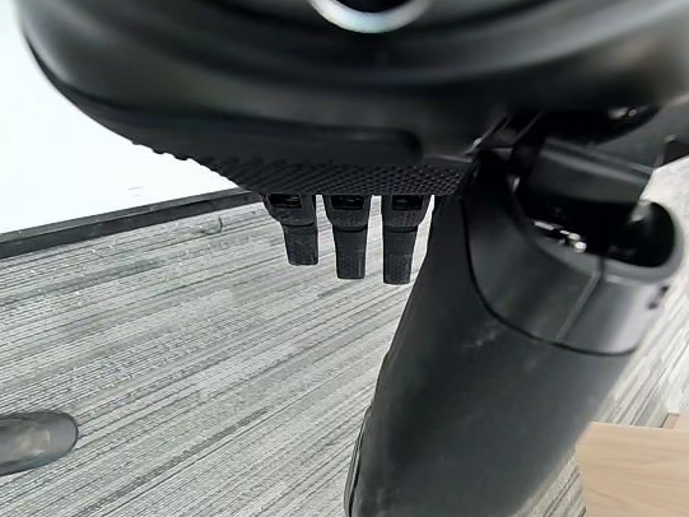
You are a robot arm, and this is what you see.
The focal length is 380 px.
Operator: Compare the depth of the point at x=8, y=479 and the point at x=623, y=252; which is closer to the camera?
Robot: point at x=623, y=252
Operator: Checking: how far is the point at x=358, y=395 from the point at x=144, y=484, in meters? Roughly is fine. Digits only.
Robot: 0.35
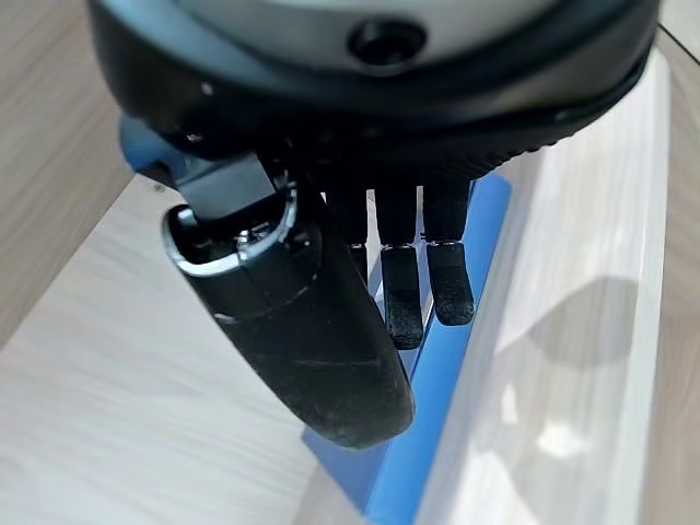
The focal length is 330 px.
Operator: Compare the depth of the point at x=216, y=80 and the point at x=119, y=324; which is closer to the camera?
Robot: point at x=216, y=80
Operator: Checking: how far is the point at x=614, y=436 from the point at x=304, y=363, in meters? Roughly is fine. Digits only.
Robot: 0.13
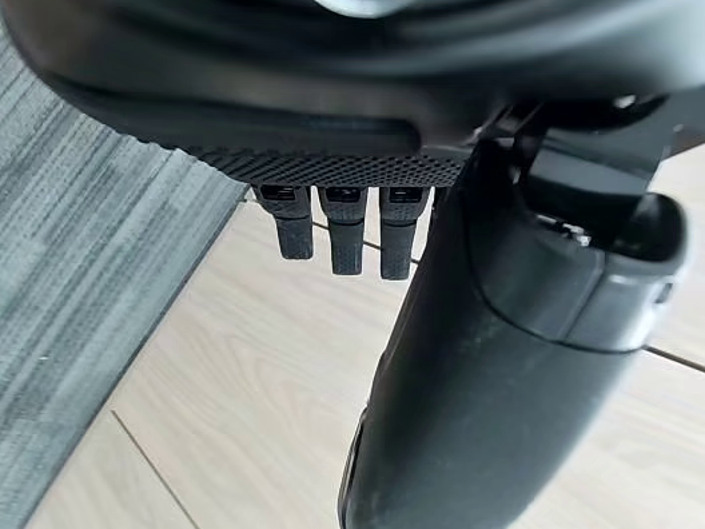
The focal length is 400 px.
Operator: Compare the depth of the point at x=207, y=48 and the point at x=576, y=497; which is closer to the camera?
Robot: point at x=207, y=48
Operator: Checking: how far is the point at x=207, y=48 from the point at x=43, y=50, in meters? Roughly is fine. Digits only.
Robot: 0.02
